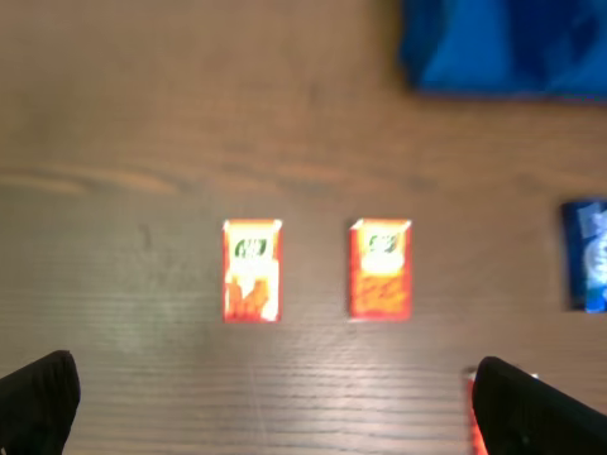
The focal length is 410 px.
[request] Quick sanity check: is the blue pack located at (x=600, y=220) closer than 12 centimetres to the end effector tips? Format: JSON
[reply] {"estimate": false}
[request] How far ahead of the fingertips, in the direction they point, is the orange box located at (x=252, y=235) in centimetres? Format: JSON
[reply] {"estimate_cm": 16.3}
[request] right of the claw: the orange box located at (x=252, y=235)? Format: JSON
[reply] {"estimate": false}
